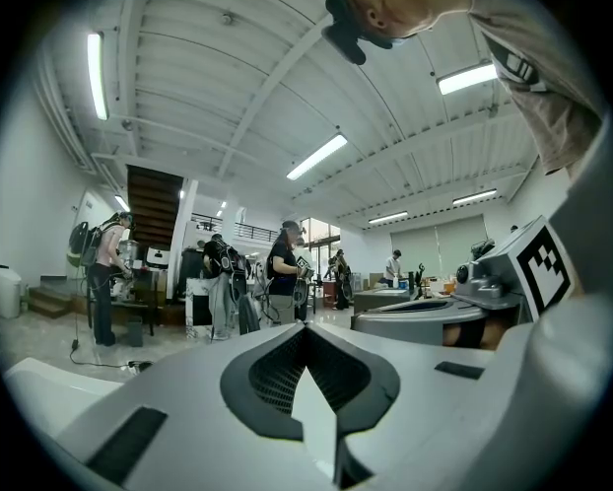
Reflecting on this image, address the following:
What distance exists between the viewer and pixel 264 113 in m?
0.853

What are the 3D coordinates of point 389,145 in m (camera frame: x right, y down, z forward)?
(0.736, -0.894, 1.073)

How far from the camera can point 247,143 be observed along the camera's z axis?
1.120 metres

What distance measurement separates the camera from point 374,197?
2.010 metres

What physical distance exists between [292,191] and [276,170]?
48.4 centimetres

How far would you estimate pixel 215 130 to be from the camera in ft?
3.064

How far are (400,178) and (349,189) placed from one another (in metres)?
0.656

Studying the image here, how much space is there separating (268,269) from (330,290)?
1.717 metres

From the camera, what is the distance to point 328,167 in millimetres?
1447

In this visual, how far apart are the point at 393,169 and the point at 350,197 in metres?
0.761

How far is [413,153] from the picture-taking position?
1107 mm

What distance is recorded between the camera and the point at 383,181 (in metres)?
1.621

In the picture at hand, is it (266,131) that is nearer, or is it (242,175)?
(266,131)

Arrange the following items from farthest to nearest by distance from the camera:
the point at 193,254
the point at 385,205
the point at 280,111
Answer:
the point at 385,205 → the point at 193,254 → the point at 280,111

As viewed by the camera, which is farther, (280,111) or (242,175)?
(242,175)

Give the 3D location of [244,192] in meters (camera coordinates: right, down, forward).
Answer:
(-0.732, -0.627, 1.647)

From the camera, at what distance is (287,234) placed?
88.6 centimetres

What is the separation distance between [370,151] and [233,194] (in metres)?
1.496

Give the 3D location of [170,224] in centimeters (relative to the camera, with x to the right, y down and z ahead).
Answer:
(-177.8, -27.8, 156.1)

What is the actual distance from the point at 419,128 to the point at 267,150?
4.324 feet

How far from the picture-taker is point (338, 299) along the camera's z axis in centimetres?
222.2

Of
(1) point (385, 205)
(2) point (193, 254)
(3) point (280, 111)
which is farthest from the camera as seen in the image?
(1) point (385, 205)
